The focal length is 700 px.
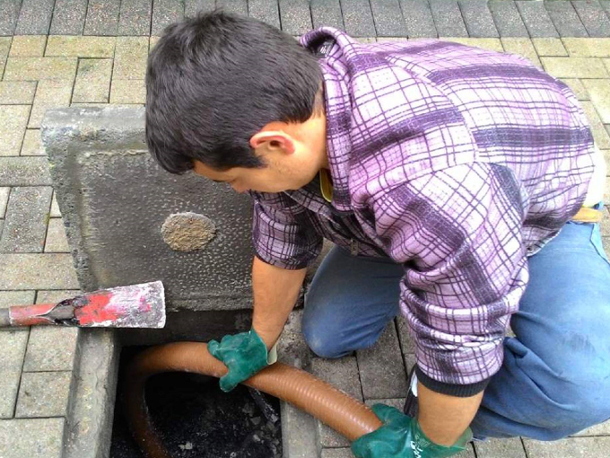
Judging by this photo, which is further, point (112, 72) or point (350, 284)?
point (112, 72)

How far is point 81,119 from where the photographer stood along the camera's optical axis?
1884 millimetres

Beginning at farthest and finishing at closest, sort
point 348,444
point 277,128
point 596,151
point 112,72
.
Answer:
point 112,72, point 348,444, point 596,151, point 277,128

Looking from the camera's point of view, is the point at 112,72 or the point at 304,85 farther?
the point at 112,72

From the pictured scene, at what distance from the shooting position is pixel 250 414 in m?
3.01

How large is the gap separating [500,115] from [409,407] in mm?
983

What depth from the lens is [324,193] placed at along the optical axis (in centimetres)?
167

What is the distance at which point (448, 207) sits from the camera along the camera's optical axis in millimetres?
1360

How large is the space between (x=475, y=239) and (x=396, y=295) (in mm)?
959

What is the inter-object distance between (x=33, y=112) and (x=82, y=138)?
1411 mm

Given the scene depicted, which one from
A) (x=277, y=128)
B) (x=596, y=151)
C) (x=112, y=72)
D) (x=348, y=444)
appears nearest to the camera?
(x=277, y=128)

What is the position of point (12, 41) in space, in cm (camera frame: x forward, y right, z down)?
(346, -145, -93)

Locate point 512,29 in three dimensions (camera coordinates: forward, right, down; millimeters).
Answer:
(3793, 1137, -1093)

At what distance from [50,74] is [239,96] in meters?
2.29

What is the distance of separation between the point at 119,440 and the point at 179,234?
3.99 ft

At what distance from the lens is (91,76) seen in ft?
10.9

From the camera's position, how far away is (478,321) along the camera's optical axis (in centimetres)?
151

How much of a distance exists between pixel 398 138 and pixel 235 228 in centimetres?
95

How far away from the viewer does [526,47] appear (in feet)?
12.1

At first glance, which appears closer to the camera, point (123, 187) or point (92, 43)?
point (123, 187)

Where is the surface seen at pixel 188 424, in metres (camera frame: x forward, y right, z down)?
(3.09, -0.52, 0.87)

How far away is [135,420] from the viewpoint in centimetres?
284

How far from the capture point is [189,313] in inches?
106
